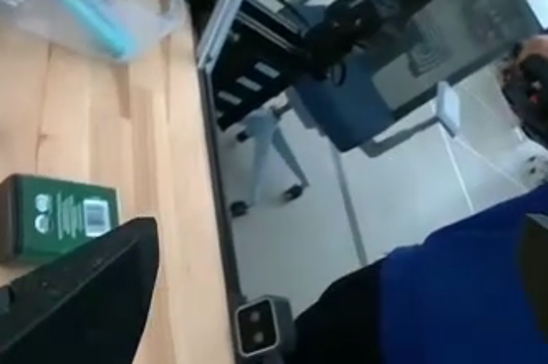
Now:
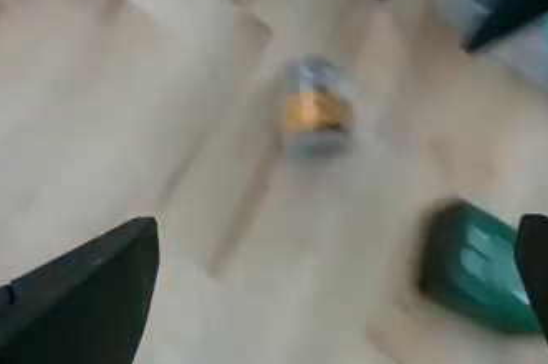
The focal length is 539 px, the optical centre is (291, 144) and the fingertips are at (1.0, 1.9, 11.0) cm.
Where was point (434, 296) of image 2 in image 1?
[8, 264]
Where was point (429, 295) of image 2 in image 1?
[4, 264]
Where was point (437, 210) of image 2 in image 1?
[0, 188]
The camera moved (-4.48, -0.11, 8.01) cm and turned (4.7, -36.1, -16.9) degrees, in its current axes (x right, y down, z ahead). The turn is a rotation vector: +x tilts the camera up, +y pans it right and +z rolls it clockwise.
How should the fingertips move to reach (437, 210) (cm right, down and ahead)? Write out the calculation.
Same point in image 1: (0, 188)
Lens distortion: small
With the camera's turn undone = (0, 188) rotated by (-4.7, 36.1, 16.9) degrees = (353, 196)
Parallax in x = 353 - 437 = -84 px
Pixels from centre = 353 - 291 = 62 px
Depth = (focal length * move right - pixels from centre * move ahead) / parallax = (539 * (-4.48) - 62 * 8.01) / (-84) = (-2414.72 - 496.62) / (-84) = -2911.34 / (-84) = 34.7 cm
Right of the camera = (x - centre x) * depth / focal length = (437 - 291) * 34.7 / 539 = 9.4 cm
Down from the camera = (y - centre y) * depth / focal length = (210 - 144) * 34.7 / 539 = 4.2 cm
Offset = (right, down, depth) - fingertips = (9.4, 4.2, 34.7) - (1.0, 1.9, 11.0) = (8.4, 2.3, 23.7) cm
Would closing now pinch that exact spot? no
